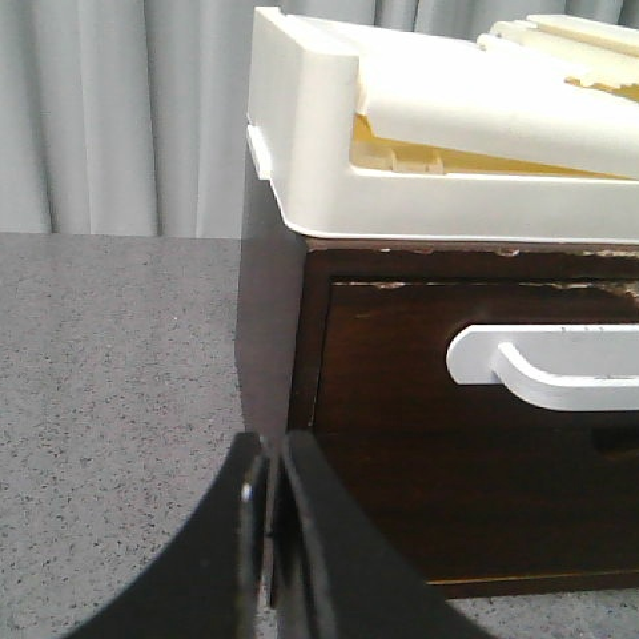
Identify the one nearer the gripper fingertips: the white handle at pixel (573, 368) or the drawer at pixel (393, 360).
The drawer — that one's closer.
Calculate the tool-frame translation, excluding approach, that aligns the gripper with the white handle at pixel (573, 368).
It's 135 mm right and 62 mm down in the gripper's frame.
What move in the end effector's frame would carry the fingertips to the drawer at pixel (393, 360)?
Measured from the fingertips in the gripper's own frame, the drawer at pixel (393, 360) lies 55 mm right, 57 mm down and 163 mm forward.
